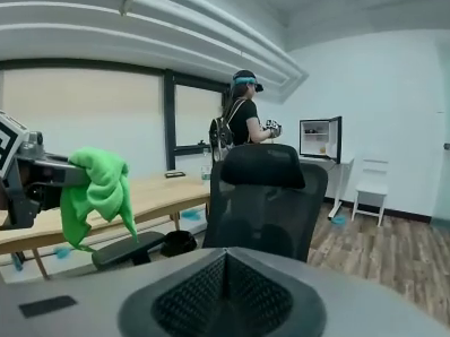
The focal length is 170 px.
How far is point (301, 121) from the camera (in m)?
2.161
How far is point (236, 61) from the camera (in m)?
1.948
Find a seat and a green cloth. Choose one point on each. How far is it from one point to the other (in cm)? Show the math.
Seat: pixel (266, 197), depth ≈ 69.9 cm
Green cloth: pixel (105, 195), depth ≈ 20.9 cm
Difference across the image ≈ 34.3 cm
Depth difference = 69.9 − 20.9 = 49.0 cm
Total distance = √(difference across the image² + depth difference²) = √(34.3² + 49.0²) = 59.8 cm
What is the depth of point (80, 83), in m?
1.170
